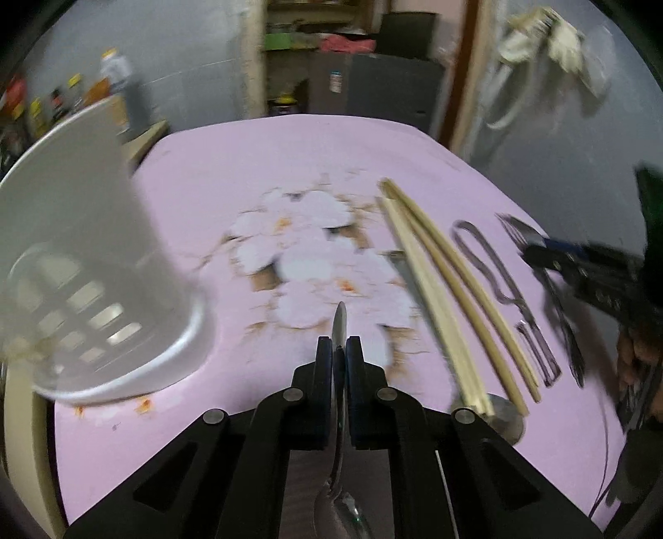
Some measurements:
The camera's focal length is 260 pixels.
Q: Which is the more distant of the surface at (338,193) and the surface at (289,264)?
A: The surface at (338,193)
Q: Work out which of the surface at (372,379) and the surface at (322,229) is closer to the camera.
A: The surface at (372,379)
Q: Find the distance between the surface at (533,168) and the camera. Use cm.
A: 59.1 cm
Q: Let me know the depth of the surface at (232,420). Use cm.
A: 6.8 cm
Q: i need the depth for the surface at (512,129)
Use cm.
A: 60.9 cm
